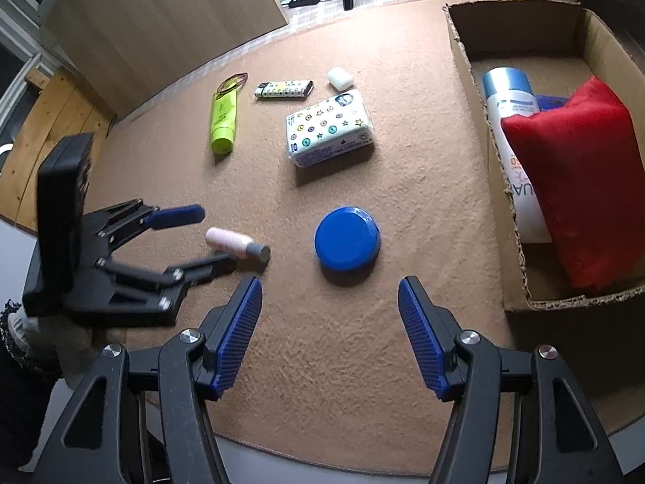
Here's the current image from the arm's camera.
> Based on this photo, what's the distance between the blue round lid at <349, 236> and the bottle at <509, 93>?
16.8 centimetres
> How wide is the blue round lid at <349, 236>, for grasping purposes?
4.9 centimetres
